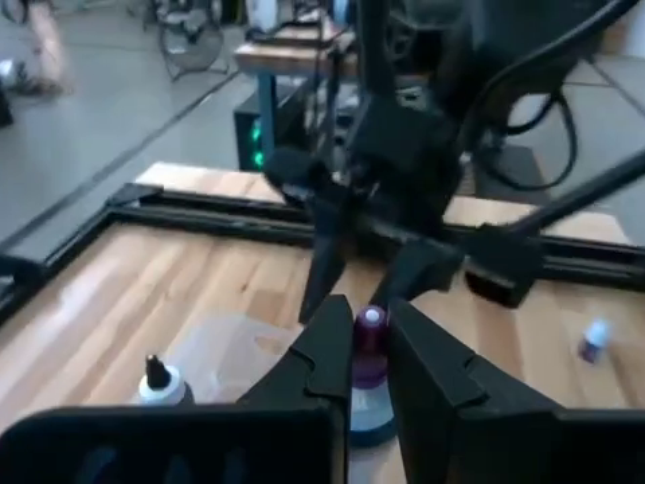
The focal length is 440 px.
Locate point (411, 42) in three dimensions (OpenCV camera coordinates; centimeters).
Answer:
(6.1, -13.7, 29.6)

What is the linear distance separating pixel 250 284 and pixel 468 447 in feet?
1.615

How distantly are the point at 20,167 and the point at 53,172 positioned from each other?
24.7 centimetres

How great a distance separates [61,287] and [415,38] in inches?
19.03

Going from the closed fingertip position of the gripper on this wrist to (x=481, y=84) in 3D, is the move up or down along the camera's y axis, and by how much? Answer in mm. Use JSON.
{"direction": "up", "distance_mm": 108}

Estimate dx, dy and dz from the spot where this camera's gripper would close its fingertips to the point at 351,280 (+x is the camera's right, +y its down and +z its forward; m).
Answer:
(0.022, 0.027, 0.430)

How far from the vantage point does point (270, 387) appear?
63 mm

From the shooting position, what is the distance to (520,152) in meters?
2.642

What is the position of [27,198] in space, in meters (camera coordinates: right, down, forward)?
(-1.612, -0.239, 2.426)

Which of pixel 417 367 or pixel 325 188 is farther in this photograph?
pixel 325 188

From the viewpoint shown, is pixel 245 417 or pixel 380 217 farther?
pixel 380 217

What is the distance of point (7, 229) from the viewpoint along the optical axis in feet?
7.155

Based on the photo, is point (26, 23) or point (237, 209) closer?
point (237, 209)

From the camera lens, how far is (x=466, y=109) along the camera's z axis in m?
0.257

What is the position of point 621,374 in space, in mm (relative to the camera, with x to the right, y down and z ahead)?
(303, 134, 424)

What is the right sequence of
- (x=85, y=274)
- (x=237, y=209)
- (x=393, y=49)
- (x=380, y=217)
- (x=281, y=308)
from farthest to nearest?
1. (x=237, y=209)
2. (x=85, y=274)
3. (x=281, y=308)
4. (x=393, y=49)
5. (x=380, y=217)

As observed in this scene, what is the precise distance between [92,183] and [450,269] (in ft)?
8.923

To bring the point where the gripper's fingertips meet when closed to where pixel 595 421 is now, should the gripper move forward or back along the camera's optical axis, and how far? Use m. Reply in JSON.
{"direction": "back", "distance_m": 0.075}

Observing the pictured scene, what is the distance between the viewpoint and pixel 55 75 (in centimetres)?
385.0

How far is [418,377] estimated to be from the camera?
2.91 inches

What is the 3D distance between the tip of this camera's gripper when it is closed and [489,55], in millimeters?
180

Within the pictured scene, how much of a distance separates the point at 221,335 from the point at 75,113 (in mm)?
3673

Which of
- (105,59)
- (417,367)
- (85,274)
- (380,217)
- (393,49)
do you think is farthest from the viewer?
(105,59)

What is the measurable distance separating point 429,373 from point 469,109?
0.731ft

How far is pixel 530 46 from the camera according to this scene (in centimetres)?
22.3

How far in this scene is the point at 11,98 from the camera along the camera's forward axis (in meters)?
3.745

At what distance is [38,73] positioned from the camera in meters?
3.880
